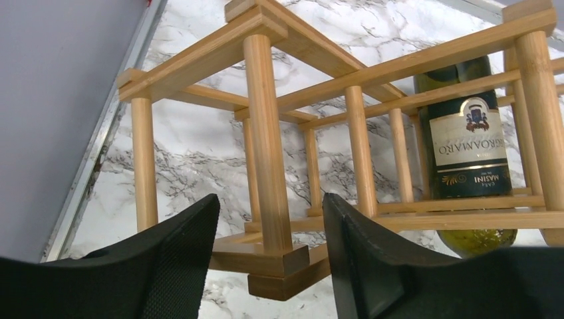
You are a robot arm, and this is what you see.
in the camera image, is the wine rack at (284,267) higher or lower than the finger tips In the camera image, the wine rack at (284,267) appears lower than the finger tips.
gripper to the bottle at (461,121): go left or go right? Right, judging by the image.
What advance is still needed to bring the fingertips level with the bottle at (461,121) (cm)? About 12.7 cm along the axis.
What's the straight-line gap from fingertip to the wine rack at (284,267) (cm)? It measures 4.0 cm.
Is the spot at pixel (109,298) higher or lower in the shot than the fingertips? The spot at pixel (109,298) is lower in the shot.
